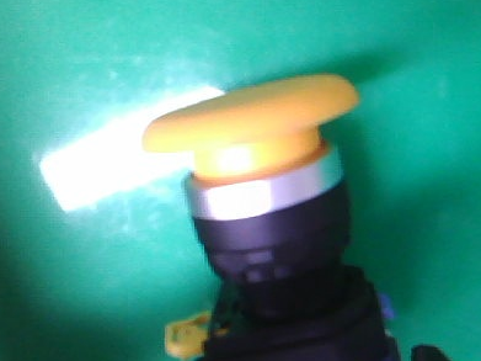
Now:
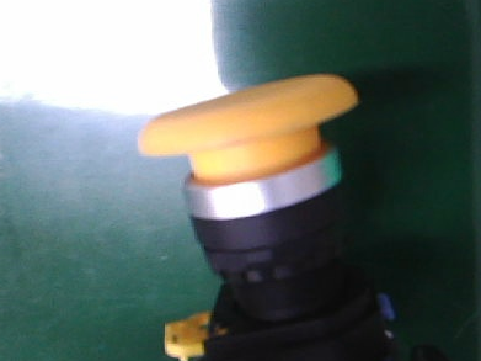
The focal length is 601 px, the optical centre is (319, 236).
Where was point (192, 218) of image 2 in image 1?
moved
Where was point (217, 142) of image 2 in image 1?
moved
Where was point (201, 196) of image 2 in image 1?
moved
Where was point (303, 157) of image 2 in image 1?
moved
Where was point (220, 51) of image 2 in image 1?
out of view
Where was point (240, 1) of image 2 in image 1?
out of view
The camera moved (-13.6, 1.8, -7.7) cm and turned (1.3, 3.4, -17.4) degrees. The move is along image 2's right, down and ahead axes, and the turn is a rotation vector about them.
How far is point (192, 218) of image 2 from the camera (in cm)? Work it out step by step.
In image 1: it moved, so can't triangulate
Depth by eye ≈ 9.9 cm
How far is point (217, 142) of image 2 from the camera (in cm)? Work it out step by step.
In image 1: it moved, so can't triangulate
Depth by eye ≈ 8.8 cm
